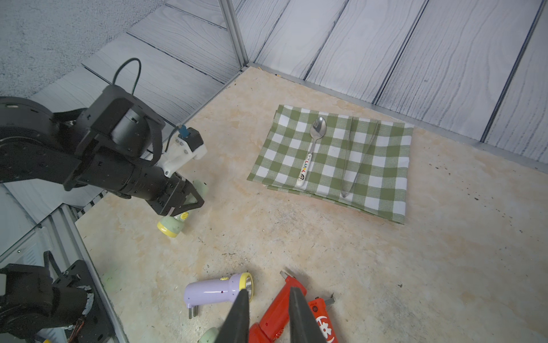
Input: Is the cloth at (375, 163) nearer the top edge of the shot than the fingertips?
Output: yes
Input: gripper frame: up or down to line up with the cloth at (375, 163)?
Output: down
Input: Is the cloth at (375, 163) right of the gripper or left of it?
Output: right
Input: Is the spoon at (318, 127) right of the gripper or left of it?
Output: right
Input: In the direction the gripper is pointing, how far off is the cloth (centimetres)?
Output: roughly 31.5 centimetres
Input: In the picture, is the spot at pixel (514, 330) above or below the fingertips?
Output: below
